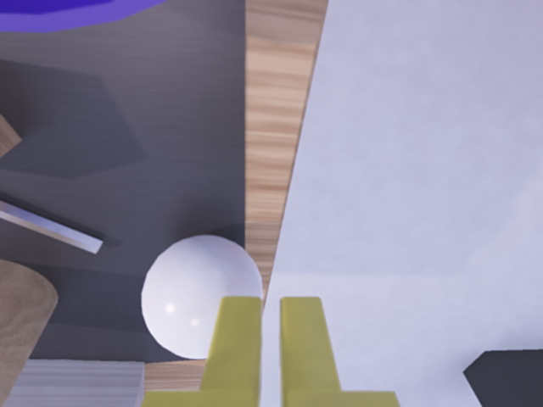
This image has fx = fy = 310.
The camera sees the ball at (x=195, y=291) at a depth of 11.8cm.
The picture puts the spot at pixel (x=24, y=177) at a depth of 12.9cm.
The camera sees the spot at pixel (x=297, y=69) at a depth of 11.4cm.
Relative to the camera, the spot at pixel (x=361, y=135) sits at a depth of 83.0cm.
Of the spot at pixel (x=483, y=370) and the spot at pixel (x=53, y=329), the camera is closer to the spot at pixel (x=53, y=329).
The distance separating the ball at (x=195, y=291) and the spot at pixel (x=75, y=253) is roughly 8.1cm.
